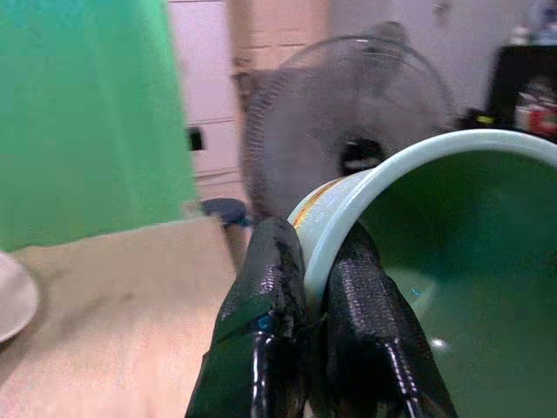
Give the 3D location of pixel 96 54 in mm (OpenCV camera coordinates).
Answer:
(-223, -188, 438)

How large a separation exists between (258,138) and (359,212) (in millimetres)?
640

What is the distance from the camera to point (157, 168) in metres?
0.509

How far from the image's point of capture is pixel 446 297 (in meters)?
0.142

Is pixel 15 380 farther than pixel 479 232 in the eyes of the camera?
Yes

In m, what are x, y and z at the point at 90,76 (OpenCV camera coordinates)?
(-0.234, -0.164, 0.446)

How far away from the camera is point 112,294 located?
1.390 ft

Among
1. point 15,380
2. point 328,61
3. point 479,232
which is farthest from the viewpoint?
point 328,61

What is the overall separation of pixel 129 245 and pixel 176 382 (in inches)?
10.73

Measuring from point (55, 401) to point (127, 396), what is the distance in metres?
0.062

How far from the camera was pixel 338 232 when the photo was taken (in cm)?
6.9

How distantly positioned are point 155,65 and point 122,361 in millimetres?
348

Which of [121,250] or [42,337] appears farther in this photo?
[121,250]

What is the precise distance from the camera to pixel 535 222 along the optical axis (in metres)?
0.099

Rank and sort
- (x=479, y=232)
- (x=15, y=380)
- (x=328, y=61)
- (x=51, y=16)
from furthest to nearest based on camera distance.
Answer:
(x=328, y=61) > (x=51, y=16) > (x=15, y=380) > (x=479, y=232)

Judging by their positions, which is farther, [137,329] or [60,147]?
[60,147]

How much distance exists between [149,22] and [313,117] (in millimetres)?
332

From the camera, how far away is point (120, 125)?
1.563 ft

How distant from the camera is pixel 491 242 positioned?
0.119 metres

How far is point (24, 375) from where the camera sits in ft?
1.071

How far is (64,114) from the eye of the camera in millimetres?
457

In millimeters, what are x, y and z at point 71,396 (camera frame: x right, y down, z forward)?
(-170, 157, 296)
